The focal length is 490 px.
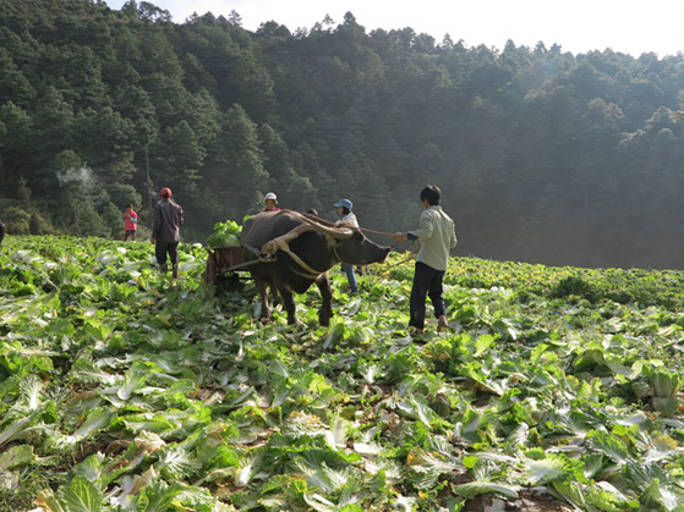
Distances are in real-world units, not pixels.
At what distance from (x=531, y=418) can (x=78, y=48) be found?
7228 cm

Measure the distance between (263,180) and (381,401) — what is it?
60.2 metres

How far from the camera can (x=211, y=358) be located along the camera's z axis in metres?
5.91

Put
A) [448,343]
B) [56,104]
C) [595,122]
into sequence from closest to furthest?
[448,343], [56,104], [595,122]

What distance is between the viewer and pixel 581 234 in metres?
61.4

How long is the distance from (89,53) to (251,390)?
68.4m

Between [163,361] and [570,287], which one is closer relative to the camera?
[163,361]

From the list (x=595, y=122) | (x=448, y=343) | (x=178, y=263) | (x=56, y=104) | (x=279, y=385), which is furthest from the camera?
(x=595, y=122)

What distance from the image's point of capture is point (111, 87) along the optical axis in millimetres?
61941

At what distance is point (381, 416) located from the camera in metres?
4.64

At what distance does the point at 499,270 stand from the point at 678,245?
2008 inches

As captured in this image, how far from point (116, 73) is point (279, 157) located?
23.4m

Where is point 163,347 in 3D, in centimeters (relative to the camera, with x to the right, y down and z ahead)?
(-213, 109, 583)

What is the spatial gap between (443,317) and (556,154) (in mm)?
71545

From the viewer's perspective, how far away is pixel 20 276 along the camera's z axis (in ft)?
24.1

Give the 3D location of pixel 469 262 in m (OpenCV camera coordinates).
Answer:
(5.24, 0.25, 20.24)

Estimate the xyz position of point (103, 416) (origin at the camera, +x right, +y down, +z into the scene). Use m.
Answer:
(-1.87, 1.26, 3.84)

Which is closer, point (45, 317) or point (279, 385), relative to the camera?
point (279, 385)

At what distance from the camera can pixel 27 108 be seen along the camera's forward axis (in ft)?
169

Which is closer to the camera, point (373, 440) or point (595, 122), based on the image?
point (373, 440)

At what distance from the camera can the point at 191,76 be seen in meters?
79.5

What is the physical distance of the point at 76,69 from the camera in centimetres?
5830

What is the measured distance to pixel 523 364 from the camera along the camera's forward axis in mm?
5497
